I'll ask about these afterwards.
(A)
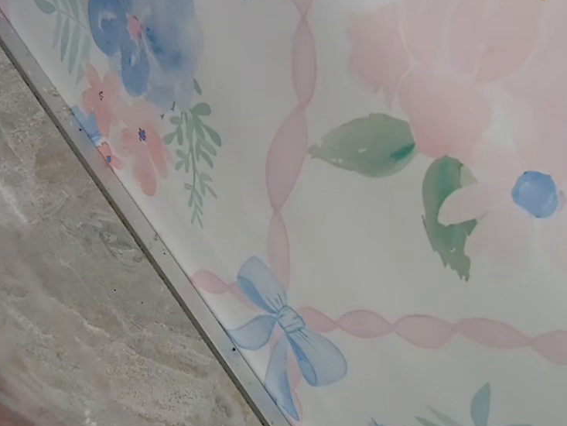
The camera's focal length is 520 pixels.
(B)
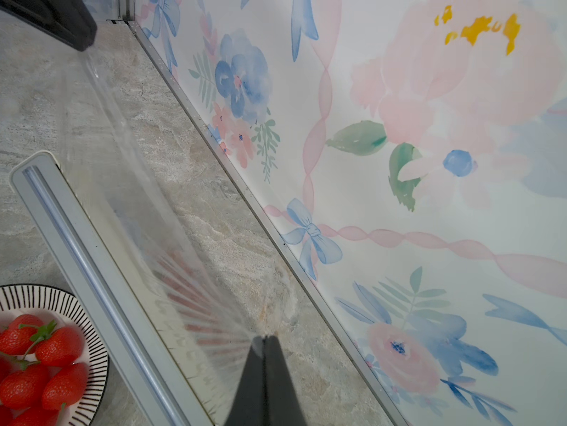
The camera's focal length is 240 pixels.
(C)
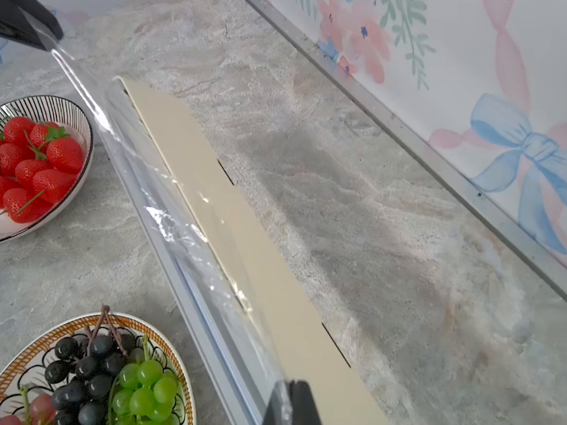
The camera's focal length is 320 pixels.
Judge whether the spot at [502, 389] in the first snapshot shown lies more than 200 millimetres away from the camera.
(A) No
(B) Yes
B
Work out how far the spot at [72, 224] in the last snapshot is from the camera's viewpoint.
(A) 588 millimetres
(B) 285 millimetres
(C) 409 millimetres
C
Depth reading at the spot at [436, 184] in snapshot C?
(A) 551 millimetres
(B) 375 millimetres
B
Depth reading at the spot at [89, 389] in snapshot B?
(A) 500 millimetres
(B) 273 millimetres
B
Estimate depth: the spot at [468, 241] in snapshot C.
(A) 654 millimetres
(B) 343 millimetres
B
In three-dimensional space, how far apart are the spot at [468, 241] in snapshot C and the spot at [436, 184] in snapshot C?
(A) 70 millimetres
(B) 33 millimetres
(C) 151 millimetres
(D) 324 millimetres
A
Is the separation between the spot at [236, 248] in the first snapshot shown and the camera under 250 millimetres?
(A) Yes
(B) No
B
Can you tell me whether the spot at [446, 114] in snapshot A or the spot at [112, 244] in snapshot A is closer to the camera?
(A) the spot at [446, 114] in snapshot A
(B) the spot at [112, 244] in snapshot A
A
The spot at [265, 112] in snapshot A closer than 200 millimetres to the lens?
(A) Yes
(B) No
B
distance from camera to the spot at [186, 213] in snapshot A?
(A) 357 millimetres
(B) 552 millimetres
B
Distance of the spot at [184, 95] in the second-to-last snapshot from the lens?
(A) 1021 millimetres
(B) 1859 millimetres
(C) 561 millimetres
C
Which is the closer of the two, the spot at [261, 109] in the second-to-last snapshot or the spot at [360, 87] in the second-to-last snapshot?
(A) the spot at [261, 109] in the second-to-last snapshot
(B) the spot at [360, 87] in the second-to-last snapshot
B
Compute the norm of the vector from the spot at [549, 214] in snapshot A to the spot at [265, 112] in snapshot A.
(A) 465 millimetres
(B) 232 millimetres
B
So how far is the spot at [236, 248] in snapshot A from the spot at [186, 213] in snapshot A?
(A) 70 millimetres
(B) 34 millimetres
A
